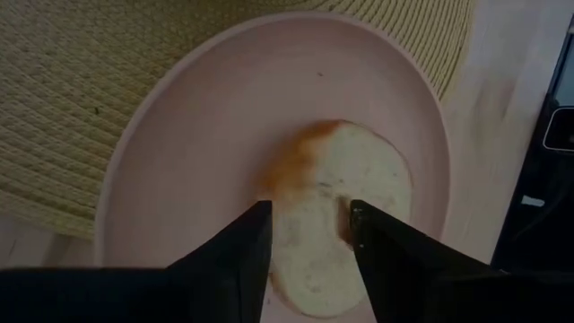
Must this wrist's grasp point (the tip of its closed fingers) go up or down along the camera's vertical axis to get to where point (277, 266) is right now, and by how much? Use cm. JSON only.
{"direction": "down", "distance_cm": 2.9}

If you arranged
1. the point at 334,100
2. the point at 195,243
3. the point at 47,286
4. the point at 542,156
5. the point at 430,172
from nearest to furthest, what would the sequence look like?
the point at 47,286
the point at 195,243
the point at 334,100
the point at 430,172
the point at 542,156

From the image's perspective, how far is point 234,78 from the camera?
144 millimetres

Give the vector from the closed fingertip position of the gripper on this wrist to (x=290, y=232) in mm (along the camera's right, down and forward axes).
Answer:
(-10, 13, 28)

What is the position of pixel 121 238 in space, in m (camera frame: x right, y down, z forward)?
(-0.075, 0.033, 0.130)

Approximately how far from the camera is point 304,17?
157 mm

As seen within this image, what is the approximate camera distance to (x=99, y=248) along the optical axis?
0.12 metres

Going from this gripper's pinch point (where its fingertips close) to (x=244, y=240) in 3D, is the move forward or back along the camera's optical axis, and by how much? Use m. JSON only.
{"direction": "back", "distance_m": 0.038}

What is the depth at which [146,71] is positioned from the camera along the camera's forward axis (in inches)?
4.96

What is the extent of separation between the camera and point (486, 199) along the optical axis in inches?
10.56

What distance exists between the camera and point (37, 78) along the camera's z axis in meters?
0.11

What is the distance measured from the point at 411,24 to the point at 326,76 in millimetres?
80

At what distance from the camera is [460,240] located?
25.7 cm

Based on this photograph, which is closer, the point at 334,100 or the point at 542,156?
the point at 334,100

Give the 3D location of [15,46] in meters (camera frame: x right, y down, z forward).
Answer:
(-0.100, -0.043, 0.106)

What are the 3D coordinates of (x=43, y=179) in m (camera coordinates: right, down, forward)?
(-0.097, 0.006, 0.114)

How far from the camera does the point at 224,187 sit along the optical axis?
0.15 m

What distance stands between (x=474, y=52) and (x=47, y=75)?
0.914ft

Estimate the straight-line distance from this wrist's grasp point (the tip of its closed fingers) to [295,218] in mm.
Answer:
30

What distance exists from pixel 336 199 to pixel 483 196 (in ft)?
0.64

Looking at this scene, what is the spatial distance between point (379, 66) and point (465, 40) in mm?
97

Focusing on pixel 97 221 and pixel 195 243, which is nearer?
pixel 97 221

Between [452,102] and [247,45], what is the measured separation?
6.75 inches

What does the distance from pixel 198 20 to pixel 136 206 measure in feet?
0.29

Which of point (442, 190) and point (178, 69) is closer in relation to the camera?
point (178, 69)

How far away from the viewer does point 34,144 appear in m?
0.11

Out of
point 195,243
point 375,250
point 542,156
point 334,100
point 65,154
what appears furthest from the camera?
point 542,156
